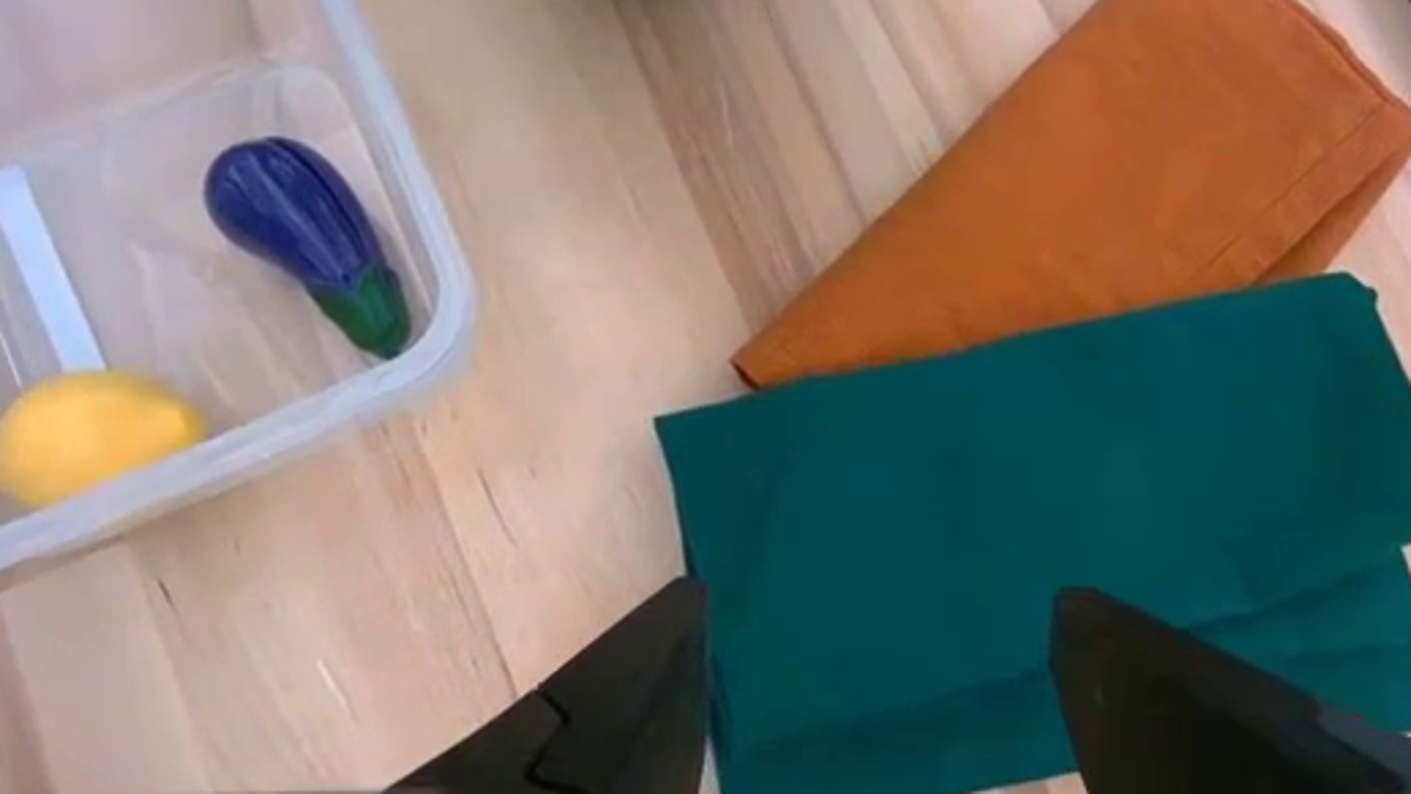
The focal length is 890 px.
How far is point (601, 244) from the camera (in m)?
0.29
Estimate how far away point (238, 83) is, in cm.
29.2
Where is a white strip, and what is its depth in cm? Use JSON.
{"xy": [6, 186], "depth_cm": 28.2}
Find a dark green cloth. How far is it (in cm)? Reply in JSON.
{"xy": [1174, 454], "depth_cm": 27.8}
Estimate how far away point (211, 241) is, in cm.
28.4
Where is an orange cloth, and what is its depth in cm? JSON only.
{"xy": [1174, 167], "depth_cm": 30.0}
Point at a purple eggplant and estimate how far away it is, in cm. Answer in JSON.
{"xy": [285, 206], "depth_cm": 25.3}
